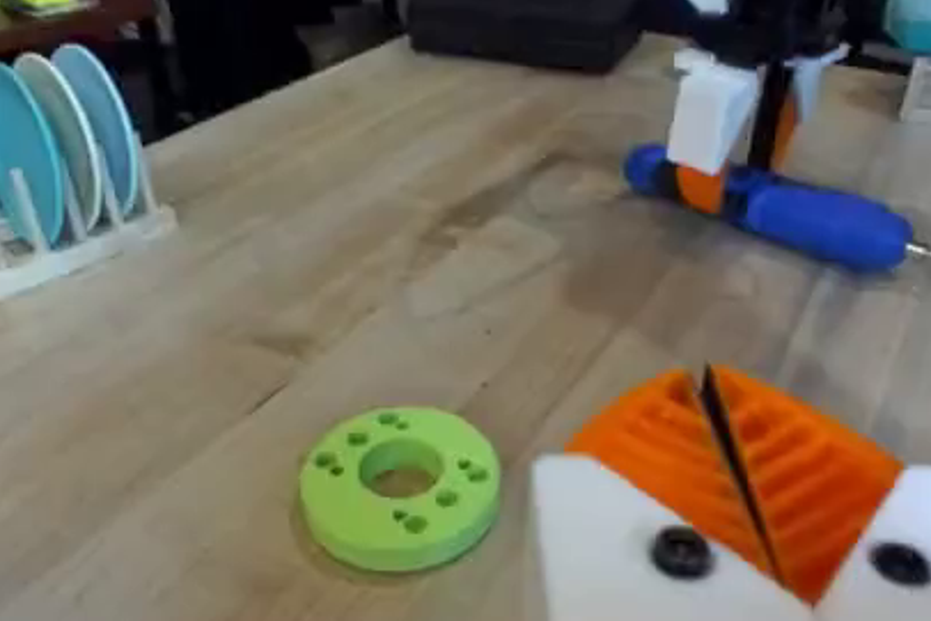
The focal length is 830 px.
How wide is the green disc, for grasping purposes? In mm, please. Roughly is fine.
Roughly 86 mm
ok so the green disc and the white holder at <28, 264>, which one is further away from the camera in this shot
The white holder
